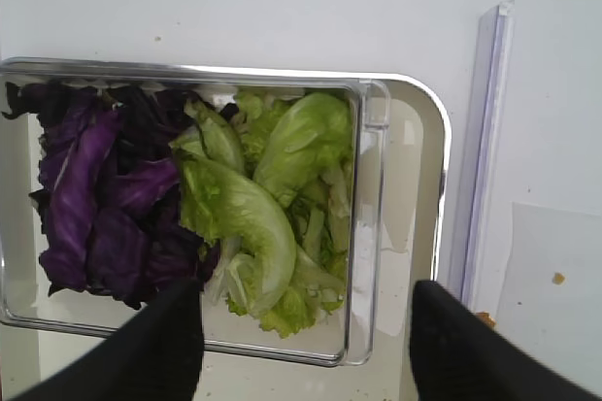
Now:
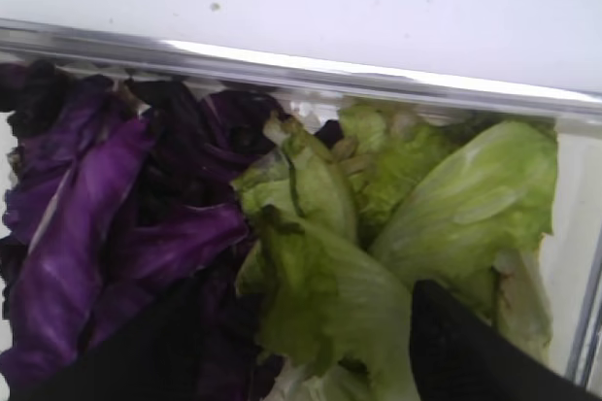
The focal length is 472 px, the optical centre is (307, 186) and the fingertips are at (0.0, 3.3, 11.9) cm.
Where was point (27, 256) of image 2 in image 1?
[52, 194]
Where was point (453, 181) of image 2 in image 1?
[285, 129]
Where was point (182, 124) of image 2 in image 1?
[139, 112]
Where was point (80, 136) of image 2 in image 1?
[79, 122]
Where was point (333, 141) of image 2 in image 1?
[231, 115]
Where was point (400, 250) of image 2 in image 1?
[264, 173]
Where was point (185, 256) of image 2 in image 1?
[148, 192]
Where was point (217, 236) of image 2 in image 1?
[166, 178]
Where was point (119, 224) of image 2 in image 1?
[106, 174]
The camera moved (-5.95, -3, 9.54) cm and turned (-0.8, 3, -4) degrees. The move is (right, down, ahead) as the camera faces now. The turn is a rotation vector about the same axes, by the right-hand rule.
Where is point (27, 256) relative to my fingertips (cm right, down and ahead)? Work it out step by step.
Same point in image 1: (52, 194)
Lens distortion: small
Corrected for the turn = (52, 194) rotated by (0.8, -3, 4) degrees = (19, 168)
Shift in y = 168 - 256 = -88 px
Pixels from centre = 168 - 186 = -18 px
Depth = (focal length * move down - pixels from centre * move ahead) / shift = (472 * (-3) - (-18) * 9.54) / (-88) = (-1416 - (-171.72)) / (-88) = -1244.28 / (-88) = 14.1 cm
Right of the camera = (x - centre x) * depth / focal length = (27 - 307) * 14.1 / 472 = -8.4 cm
Down from the camera = (y - centre y) * depth / focal length = (256 - 186) * 14.1 / 472 = 2.1 cm
From the fingertips = (right, down, depth) - fingertips = (-8.4, 2.1, 14.1) - (0.0, 3.3, 11.9) = (-8.4, -1.2, 2.2) cm
Is that point where the fingertips would close? no
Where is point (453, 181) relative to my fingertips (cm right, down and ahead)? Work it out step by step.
Same point in image 1: (285, 129)
Lens distortion: small
Corrected for the turn = (285, 129) rotated by (0.8, -3, 4) degrees = (264, 120)
Shift in x = 264 - 453 = -189 px
Pixels from centre = 264 - 307 = -43 px
Depth = (focal length * move right - pixels from centre * move ahead) / shift = (472 * (-5.95) - (-43) * 9.54) / (-189) = (-2808.4 - (-410.22)) / (-189) = -2398.18 / (-189) = 12.7 cm
Right of the camera = (x - centre x) * depth / focal length = (453 - 307) * 12.7 / 472 = 3.9 cm
Down from the camera = (y - centre y) * depth / focal length = (181 - 186) * 12.7 / 472 = -0.1 cm
From the fingertips = (right, down, depth) - fingertips = (3.9, -0.1, 12.7) - (0.0, 3.3, 11.9) = (3.9, -3.4, 0.8) cm
Is that point where the fingertips would close? no
